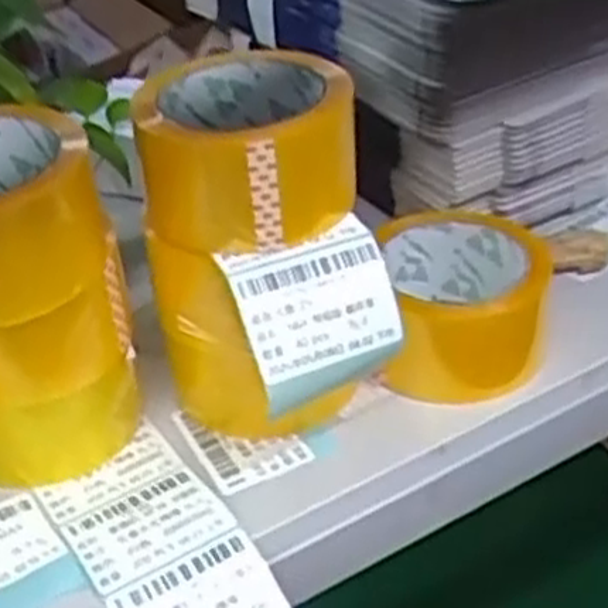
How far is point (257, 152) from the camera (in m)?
0.44
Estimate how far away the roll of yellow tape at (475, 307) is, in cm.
53.6
